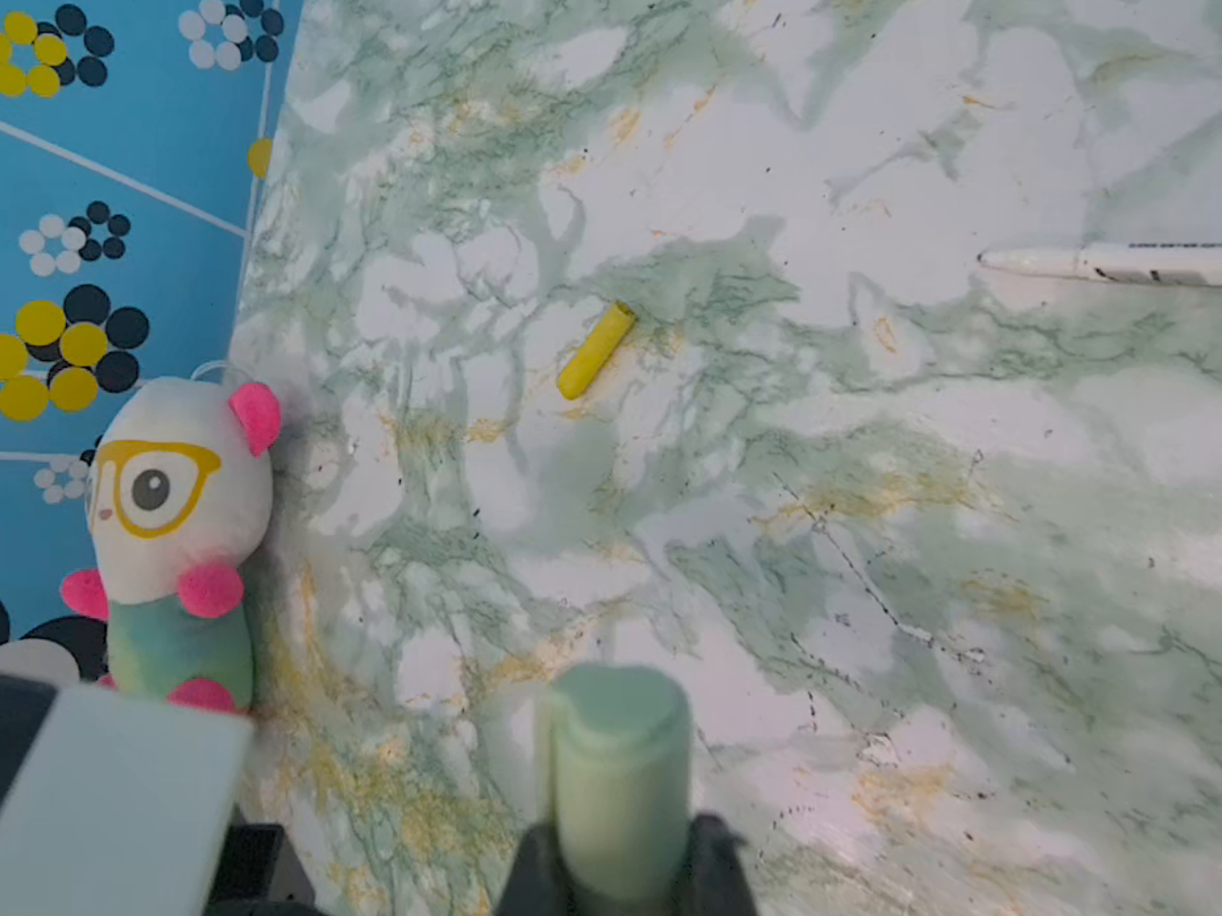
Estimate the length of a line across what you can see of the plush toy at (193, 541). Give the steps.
True size ~ 8.3 cm
Edges: (89, 530), (254, 548)
Size in the image = sqrt((254 - 89)**2 + (548 - 530)**2) = 166 px
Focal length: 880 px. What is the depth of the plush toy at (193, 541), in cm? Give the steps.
Depth = focal length * true size / size in the image = 880 * 8.3 / 166 = 44.0 cm
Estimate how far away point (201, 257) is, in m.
0.612
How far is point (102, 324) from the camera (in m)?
0.578
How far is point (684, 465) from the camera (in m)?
0.322
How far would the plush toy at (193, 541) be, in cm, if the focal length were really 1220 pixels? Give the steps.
Depth = focal length * true size / size in the image = 1220 * 8.3 / 166 = 61.0 cm
